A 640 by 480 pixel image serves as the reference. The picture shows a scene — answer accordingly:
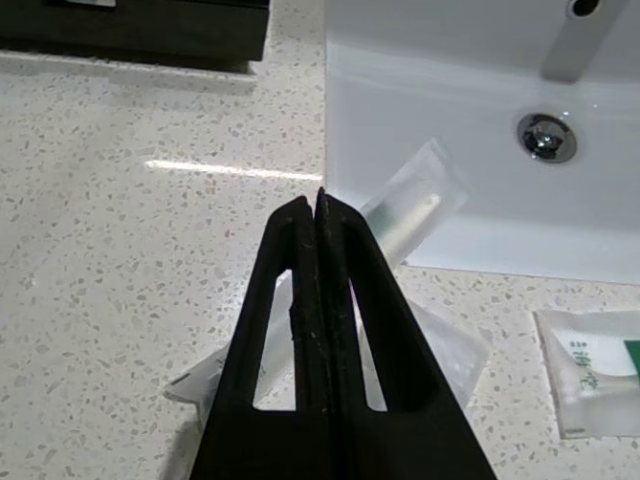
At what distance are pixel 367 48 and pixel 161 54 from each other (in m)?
0.248

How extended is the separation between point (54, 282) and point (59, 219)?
3.6 centimetres

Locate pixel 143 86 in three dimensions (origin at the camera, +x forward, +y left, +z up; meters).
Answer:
(0.370, 0.108, 0.093)

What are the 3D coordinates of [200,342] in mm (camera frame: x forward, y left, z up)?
(306, 60, -51)

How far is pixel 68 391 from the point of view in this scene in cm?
28.4

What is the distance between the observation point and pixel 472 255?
528 mm

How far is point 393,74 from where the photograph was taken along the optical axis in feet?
1.931

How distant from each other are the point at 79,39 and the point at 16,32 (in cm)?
3.7

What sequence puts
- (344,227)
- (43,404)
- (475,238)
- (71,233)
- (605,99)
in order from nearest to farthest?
(344,227) → (43,404) → (71,233) → (475,238) → (605,99)

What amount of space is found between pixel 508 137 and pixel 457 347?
333 mm

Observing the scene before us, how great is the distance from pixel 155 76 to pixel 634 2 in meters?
0.423

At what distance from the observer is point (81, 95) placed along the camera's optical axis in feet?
1.182

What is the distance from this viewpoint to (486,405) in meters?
0.317

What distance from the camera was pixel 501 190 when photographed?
568 millimetres

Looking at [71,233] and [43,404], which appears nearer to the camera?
[43,404]

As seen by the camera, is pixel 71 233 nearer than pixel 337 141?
Yes

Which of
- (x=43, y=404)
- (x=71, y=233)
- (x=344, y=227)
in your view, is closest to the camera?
(x=344, y=227)

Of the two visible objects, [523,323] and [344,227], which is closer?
[344,227]

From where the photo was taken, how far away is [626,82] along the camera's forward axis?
62.6 cm

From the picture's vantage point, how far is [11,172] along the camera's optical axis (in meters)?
0.329

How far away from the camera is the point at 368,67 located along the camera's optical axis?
22.95 inches

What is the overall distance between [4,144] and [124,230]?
0.290ft

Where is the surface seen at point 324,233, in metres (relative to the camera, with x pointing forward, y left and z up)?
(0.112, -0.001, 0.001)
